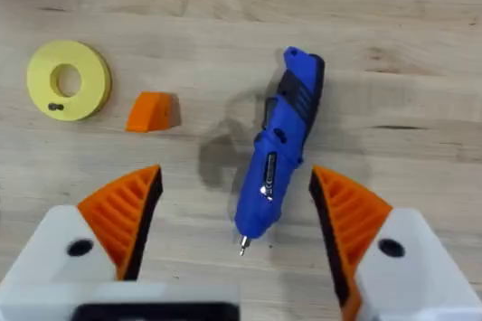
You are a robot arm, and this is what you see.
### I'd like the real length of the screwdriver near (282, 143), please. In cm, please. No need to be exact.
Estimated 20 centimetres.

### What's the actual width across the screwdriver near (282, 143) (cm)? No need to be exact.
Best guess: 5 centimetres.

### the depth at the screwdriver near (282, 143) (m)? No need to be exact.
Its depth is about 0.34 metres.

